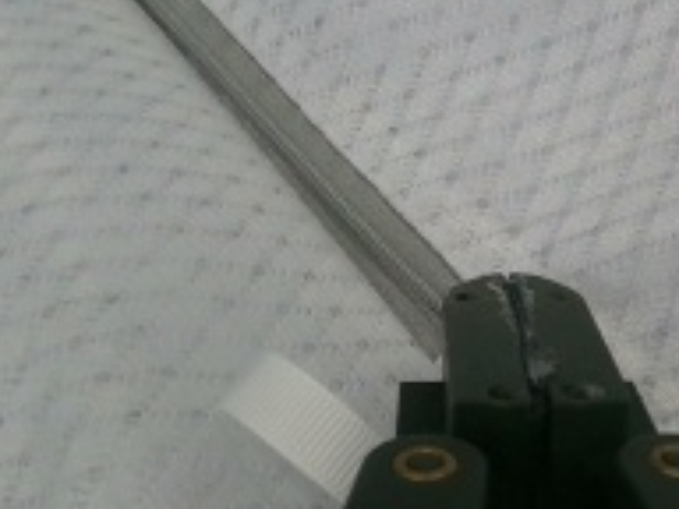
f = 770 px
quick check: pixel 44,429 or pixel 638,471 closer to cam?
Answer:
pixel 638,471
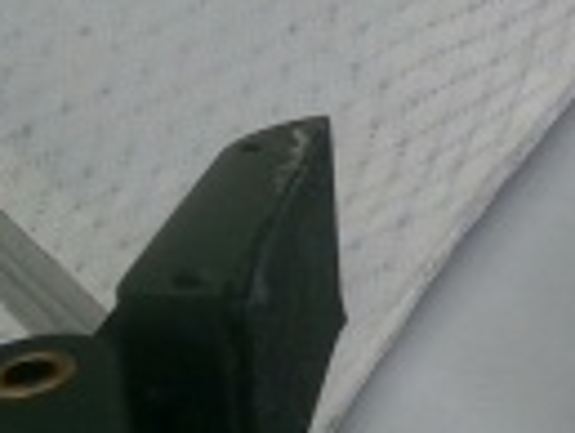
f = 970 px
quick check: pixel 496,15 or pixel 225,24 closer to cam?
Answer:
pixel 496,15
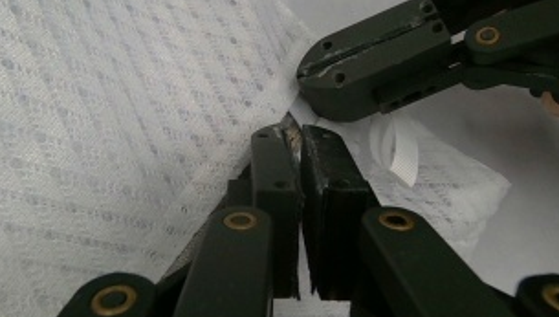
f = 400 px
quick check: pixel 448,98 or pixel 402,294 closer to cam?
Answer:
pixel 402,294
